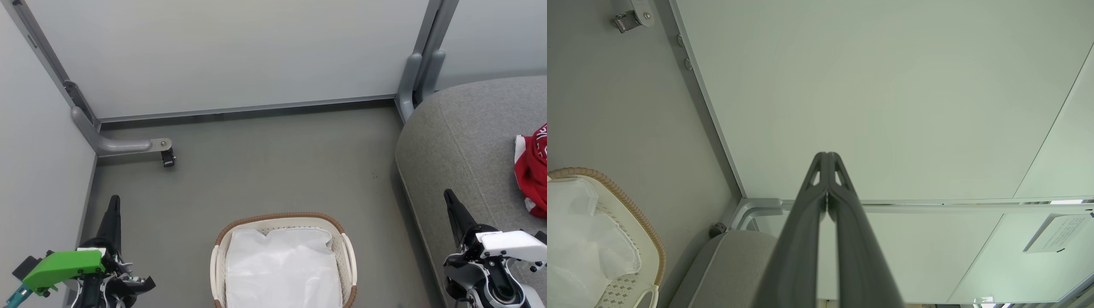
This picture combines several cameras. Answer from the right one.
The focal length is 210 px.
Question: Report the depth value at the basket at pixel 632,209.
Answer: 13.9 in from the camera.

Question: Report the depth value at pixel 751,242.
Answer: 26.6 in from the camera.

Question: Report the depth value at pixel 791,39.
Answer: 22.1 in from the camera.

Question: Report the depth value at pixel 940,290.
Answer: 51.4 in from the camera.

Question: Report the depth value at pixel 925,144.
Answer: 27.8 in from the camera.

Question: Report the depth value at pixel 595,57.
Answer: 16.1 in from the camera.

